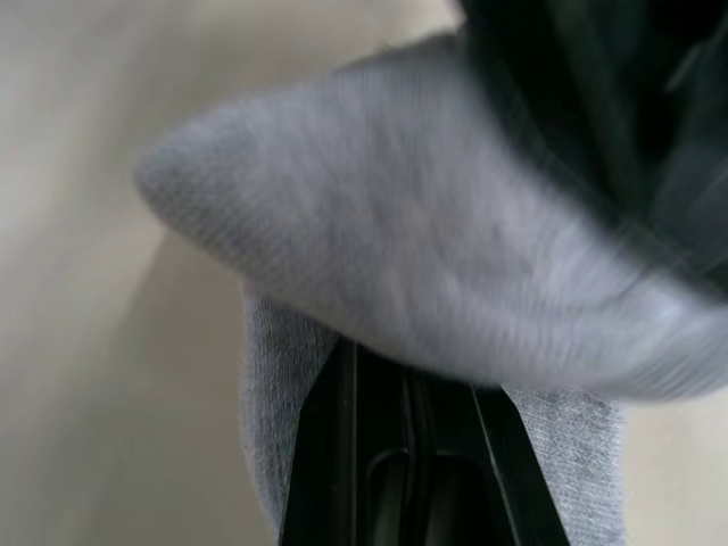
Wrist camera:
From the viewpoint of this photo, the spot at pixel column 509, row 486 is 5.5cm away.
Along the camera's viewing axis, the spot at pixel column 585, row 413 is 8.1cm out.
Relative to the camera, the spot at pixel column 270, row 510 sits at a depth of 7.1cm.
Looking through the camera, the spot at pixel column 534, row 398 is about 7.8cm away.
The camera is separated from the spot at pixel column 469, row 432 by 6.0cm.
In camera coordinates, the spot at pixel column 509, row 411 has a depth of 6.2cm.
The actual distance between the spot at pixel column 263, row 480 and the spot at pixel column 585, row 413 is close to 5.8cm.
